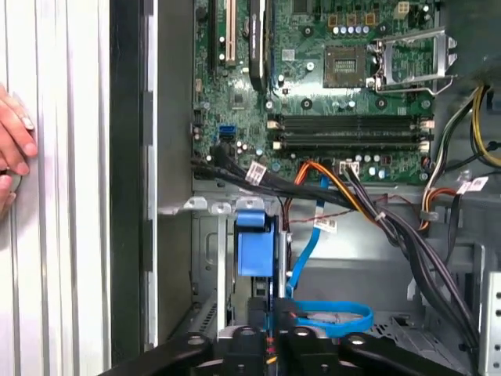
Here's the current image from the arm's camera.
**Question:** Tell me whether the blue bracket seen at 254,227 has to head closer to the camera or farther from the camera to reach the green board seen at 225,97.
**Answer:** farther

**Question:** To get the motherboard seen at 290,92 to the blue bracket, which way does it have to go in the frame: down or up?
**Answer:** down

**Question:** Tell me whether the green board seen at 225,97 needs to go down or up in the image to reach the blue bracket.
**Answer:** down

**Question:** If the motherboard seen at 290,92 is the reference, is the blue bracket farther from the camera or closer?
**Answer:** closer

